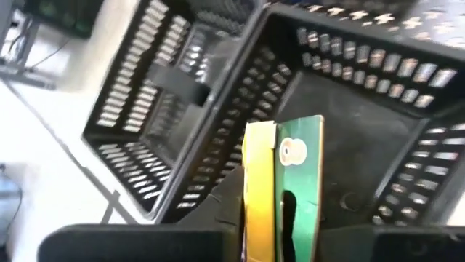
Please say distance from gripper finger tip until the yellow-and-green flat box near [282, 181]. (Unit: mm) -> About 46 millimetres
